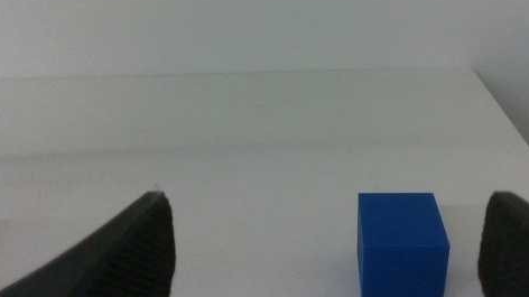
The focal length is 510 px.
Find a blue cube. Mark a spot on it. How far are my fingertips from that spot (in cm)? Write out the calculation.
Where the fingertips would meet: pixel (324, 234), depth ≈ 11.9 cm
Blue cube: pixel (401, 241), depth ≈ 29.7 cm
Ahead = object depth - fingertip depth = 29.7 - 11.9 = 17.8 cm
Right of the fingertips ≈ 5.6 cm
Down from the fingertips ≈ 5.2 cm
Straight-line distance = √(ahead² + right² + down²) = √(17.8² + 5.6² + 5.2²) = 19.4 cm
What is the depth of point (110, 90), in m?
0.620
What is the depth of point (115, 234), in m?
0.093
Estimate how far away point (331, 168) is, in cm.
45.6
